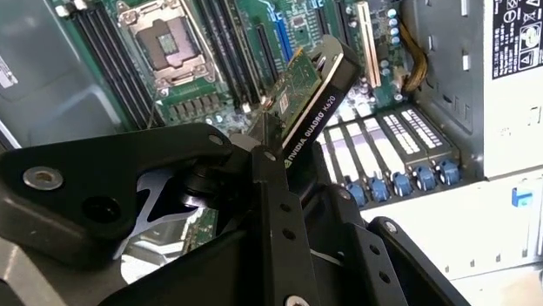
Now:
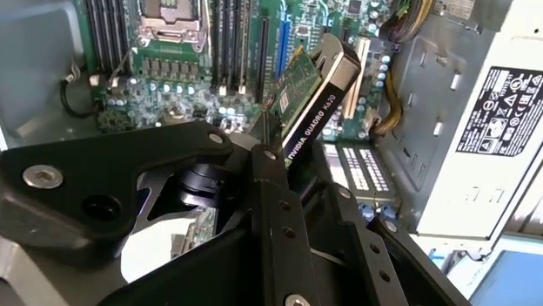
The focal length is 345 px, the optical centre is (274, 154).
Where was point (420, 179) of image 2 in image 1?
[469, 121]
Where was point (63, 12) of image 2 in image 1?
[93, 95]
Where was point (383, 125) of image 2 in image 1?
[411, 80]
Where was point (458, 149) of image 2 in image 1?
[494, 76]
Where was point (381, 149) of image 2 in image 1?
[423, 104]
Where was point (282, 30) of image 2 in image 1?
[278, 29]
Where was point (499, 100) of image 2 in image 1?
[521, 5]
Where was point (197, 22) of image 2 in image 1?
[200, 56]
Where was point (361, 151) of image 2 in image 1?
[403, 113]
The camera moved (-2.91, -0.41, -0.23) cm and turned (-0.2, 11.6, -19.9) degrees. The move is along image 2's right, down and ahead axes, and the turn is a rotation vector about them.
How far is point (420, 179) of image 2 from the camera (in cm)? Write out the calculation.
In image 1: (469, 121)
Lens distortion: small
With the camera's turn undone = (469, 121) rotated by (0.2, -11.6, 19.9) degrees = (386, 174)
Shift in x = 386 - 420 = -34 px
Pixels from centre = 386 - 274 = 112 px
Depth = (focal length × move right - pixels from centre × move ahead) / shift = (345 × (-2.91) - 112 × (-0.23)) / (-34) = (-1003.95 - (-25.76)) / (-34) = -978.19 / (-34) = 28.8 cm
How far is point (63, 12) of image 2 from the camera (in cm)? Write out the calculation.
In image 1: (93, 95)
Lens distortion: small
With the camera's turn undone = (93, 95) rotated by (0.2, -11.6, 19.9) degrees = (31, 7)
Shift in x = 31 - 63 = -32 px
Pixels from centre = 31 - 274 = -243 px
Depth = (focal length × move right - pixels from centre × move ahead) / shift = (345 × (-2.91) - (-243) × (-0.23)) / (-32) = (-1003.95 - 55.89) / (-32) = -1059.84 / (-32) = 33.1 cm
